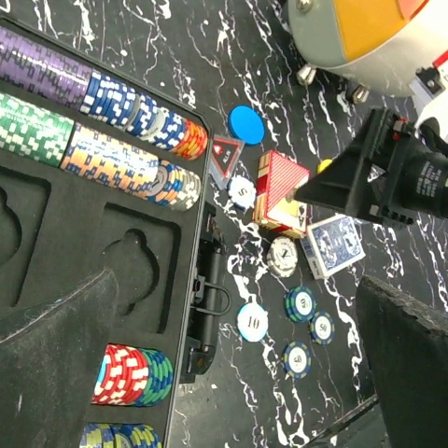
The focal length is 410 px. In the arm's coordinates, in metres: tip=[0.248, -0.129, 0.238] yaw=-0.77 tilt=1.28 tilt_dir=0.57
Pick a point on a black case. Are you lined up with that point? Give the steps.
Black case: at (69, 215)
Going straight down, the gripper lands at: (65, 322)
Offset right in the picture ≈ -0.020 m
Offset up in the picture ≈ 0.071 m
Picture right, in the arm's axes = (cos(yaw), sin(yaw)) = (cos(-0.77), sin(-0.77)) = (0.718, -0.696)
Picture up, in the arm's axes = (-sin(yaw), cos(yaw)) = (0.696, 0.718)
Move = offset right · picture right + offset up · picture up = -0.020 · (0.718, -0.696) + 0.071 · (0.696, 0.718) = (0.035, 0.065) m
Target = tip + move = (0.248, -0.129) + (0.035, 0.065) = (0.283, -0.064) m
Length of the move = √(0.035² + 0.065²) = 0.074 m
Lined up (within 0.02 m)? 0.074 ≥ 0.02, so no
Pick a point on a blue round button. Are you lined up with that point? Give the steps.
Blue round button: at (247, 128)
Going straight down, the gripper lands at: (65, 322)
Offset right in the picture ≈ 0.177 m
Offset up in the picture ≈ 0.240 m
Picture right, in the arm's axes = (cos(yaw), sin(yaw)) = (cos(-0.77), sin(-0.77)) = (0.718, -0.696)
Picture up, in the arm's axes = (-sin(yaw), cos(yaw)) = (0.696, 0.718)
Move = offset right · picture right + offset up · picture up = 0.177 · (0.718, -0.696) + 0.240 · (0.696, 0.718) = (0.294, 0.049) m
Target = tip + move = (0.248, -0.129) + (0.294, 0.049) = (0.542, -0.080) m
Length of the move = √(0.294² + 0.049²) = 0.298 m
Lined up (within 0.02 m)? 0.298 ≥ 0.02, so no
